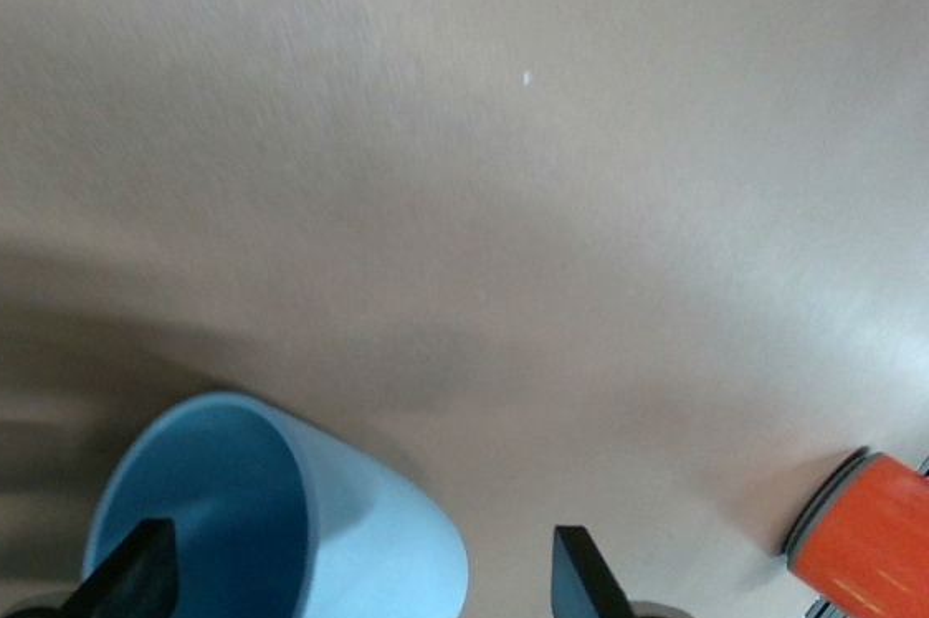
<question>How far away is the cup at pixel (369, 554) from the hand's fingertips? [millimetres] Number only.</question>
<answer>3</answer>
